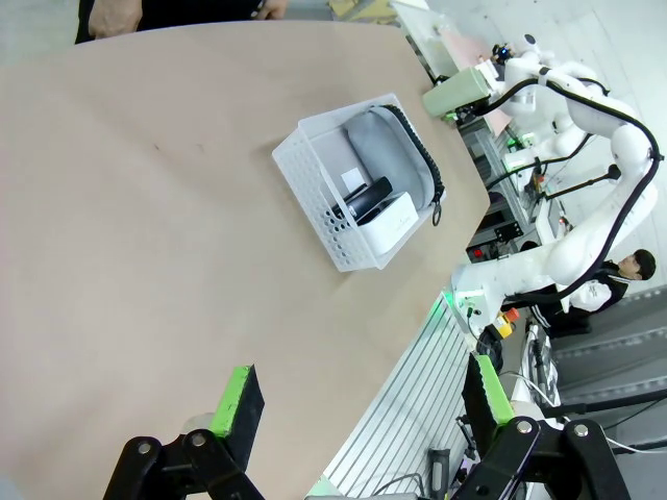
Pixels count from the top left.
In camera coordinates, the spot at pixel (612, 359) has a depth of 2.14 m.
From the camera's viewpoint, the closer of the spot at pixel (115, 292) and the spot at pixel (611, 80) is the spot at pixel (115, 292).
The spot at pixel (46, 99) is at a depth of 0.29 m.
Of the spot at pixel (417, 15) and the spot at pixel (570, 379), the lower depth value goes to the spot at pixel (417, 15).
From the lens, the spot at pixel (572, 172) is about 2.47 m away.
